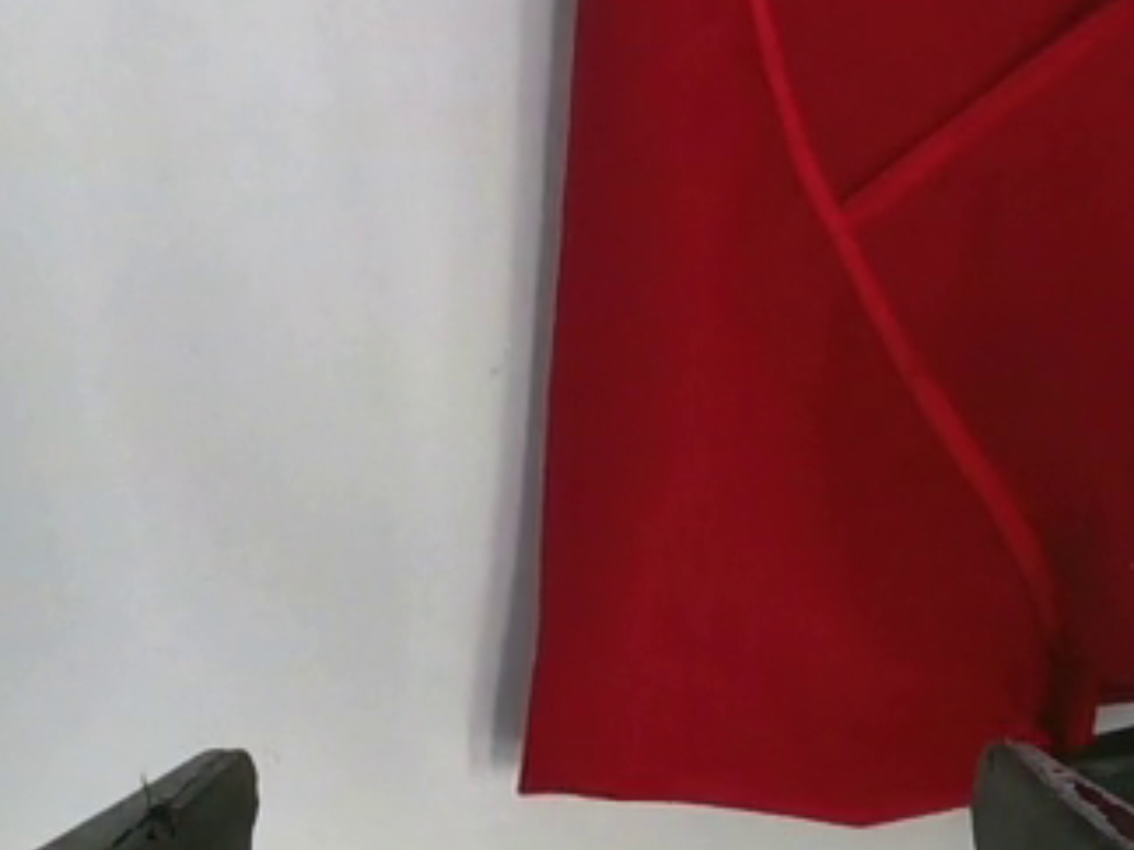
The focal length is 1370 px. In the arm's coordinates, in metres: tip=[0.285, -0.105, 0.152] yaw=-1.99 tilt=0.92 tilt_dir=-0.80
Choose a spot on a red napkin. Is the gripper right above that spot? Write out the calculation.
Red napkin: pixel (915, 96)
Spot straight below the gripper: (303, 672)
Gap right in the picture ~ 0.150 m
Gap up in the picture ~ 0.135 m
Picture right, in the arm's axes = (cos(yaw), sin(yaw)) = (cos(-1.99), sin(-1.99)) = (-0.407, -0.913)
Picture up, in the arm's axes = (-sin(yaw), cos(yaw)) = (0.913, -0.407)
Move = gap right * picture right + gap up * picture up = 0.150 * (-0.407, -0.913) + 0.135 * (0.913, -0.407) = (0.062, -0.192) m
Goal = tip + move = (0.285, -0.105) + (0.062, -0.192) = (0.347, -0.297) m
Distance to move = sqrt(0.062**2 + (-0.192)**2) = 0.202 m
Lined up (within 0.02 m)? 0.202 >= 0.02, so no
